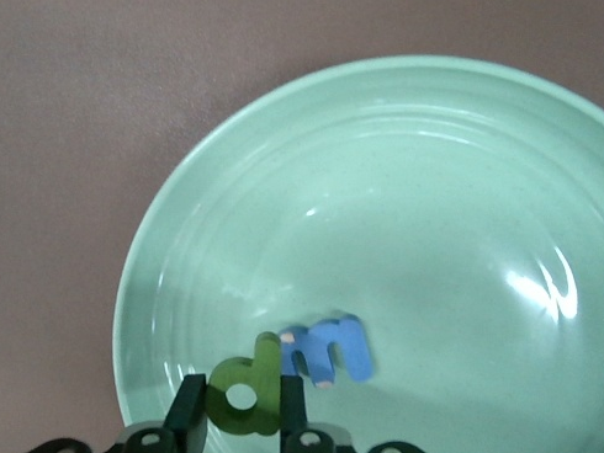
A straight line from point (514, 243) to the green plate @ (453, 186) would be 30mm long.
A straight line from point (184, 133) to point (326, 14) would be 69mm long.
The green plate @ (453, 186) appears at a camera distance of 175mm.
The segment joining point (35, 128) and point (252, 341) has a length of 123mm.
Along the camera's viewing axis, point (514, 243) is 175mm out.
